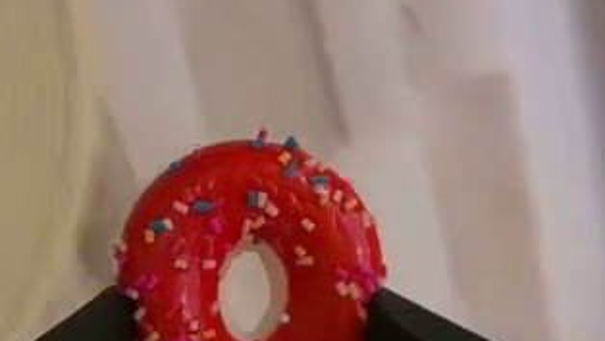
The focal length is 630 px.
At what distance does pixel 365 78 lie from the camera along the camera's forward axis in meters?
0.270

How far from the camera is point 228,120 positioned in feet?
0.843

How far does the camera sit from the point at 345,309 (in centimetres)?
10.0

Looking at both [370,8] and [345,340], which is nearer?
[345,340]

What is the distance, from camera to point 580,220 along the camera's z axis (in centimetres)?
29.4

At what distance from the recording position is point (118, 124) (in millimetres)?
246

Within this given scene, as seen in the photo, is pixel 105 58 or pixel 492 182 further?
pixel 492 182

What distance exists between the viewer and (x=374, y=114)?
0.890 feet

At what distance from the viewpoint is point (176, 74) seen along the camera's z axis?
25.2 centimetres

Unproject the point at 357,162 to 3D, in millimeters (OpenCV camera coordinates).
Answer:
(22, -3, 270)

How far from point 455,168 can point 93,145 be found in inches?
5.99

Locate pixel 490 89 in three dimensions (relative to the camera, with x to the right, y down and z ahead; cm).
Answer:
(7.7, -3.4, 28.3)

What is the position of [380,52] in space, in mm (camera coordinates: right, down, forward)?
(31, -48, 271)

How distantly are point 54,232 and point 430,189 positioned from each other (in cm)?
15.8

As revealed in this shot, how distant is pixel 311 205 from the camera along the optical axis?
0.331 feet

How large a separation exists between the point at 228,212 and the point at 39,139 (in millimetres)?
167

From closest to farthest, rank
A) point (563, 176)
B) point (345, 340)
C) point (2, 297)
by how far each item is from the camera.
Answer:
point (345, 340)
point (2, 297)
point (563, 176)

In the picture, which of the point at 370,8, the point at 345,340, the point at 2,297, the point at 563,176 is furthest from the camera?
the point at 563,176

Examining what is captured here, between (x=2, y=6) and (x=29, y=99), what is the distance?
0.121 feet

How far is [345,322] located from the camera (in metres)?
0.099

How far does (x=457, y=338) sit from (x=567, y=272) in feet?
0.742

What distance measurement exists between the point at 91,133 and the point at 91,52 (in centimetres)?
3.2

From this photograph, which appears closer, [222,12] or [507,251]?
[222,12]
